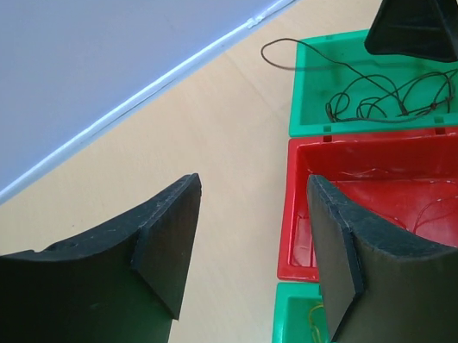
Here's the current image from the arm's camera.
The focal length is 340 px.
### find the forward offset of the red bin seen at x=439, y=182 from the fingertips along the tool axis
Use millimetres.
Approximately 88 millimetres.

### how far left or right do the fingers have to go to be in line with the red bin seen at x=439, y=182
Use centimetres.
16.8 centimetres to the right.

